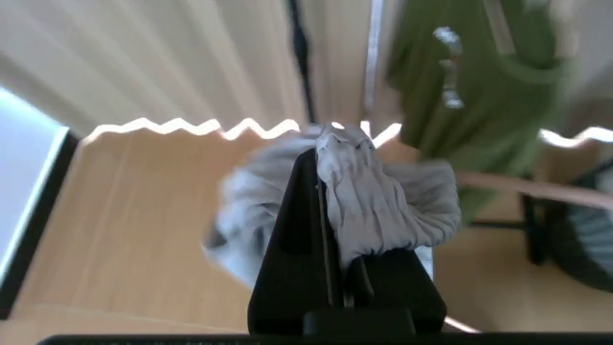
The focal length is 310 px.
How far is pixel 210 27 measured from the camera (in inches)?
30.98

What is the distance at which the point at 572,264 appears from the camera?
998 mm

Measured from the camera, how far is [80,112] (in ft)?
4.149

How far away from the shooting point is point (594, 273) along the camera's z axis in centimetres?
93.3

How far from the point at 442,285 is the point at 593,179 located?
0.530m

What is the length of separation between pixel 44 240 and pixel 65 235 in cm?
10.4

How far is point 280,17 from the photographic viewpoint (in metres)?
0.741

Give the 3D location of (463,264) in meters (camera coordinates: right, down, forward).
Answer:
(0.548, 0.321, 1.077)

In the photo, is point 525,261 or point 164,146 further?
point 164,146

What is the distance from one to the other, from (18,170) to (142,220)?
1.849ft

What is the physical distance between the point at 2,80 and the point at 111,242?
711 mm

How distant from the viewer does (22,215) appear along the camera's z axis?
132.9 centimetres

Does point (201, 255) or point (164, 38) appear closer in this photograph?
point (164, 38)

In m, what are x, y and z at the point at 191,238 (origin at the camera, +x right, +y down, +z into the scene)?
(-0.473, 0.272, 1.275)

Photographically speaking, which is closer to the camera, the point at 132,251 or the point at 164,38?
the point at 164,38

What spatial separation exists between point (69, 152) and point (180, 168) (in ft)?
1.973

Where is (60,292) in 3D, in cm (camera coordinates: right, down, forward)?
(-102.0, 50.3, 127.2)

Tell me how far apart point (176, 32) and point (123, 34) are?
158 millimetres

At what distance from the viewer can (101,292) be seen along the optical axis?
1.251m

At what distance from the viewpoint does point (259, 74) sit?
3.119ft

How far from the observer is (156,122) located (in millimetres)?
1301
